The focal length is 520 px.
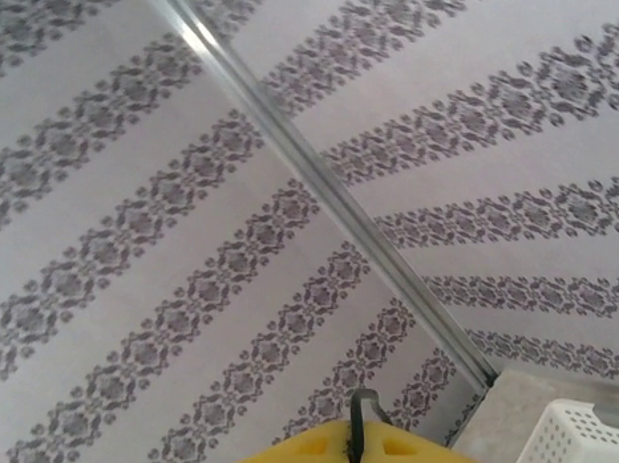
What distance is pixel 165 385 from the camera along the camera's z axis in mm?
733

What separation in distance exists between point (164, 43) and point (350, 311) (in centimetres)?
48.8

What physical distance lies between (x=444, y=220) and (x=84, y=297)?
487mm

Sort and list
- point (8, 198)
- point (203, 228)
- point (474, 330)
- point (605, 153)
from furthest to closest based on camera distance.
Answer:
point (474, 330) > point (203, 228) > point (8, 198) > point (605, 153)

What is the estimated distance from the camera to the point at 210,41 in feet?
2.503

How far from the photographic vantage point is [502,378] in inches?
35.00

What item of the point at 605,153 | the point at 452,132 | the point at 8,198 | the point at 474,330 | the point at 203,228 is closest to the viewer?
the point at 605,153

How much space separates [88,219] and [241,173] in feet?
0.715

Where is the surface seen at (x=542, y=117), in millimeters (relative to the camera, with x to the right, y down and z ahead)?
(216, -106, 470)

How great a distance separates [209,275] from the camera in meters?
0.767

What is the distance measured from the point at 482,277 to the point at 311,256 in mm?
267

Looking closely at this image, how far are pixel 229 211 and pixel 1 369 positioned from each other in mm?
347

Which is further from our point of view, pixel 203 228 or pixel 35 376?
pixel 203 228

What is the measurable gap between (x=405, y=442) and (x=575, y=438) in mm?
734

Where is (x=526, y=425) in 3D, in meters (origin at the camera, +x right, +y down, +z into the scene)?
(0.338, 0.302, 0.774)

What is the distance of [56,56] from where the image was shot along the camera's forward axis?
0.698m

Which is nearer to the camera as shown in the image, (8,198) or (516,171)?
(516,171)

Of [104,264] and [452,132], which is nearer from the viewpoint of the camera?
[452,132]

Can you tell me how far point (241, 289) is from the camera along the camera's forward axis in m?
0.785

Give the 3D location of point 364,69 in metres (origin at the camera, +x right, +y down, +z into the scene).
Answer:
(0.064, -0.184, 0.599)

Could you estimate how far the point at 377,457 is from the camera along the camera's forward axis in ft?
0.246

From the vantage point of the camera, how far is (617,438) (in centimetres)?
61.9

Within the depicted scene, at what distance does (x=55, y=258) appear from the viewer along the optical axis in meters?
0.686
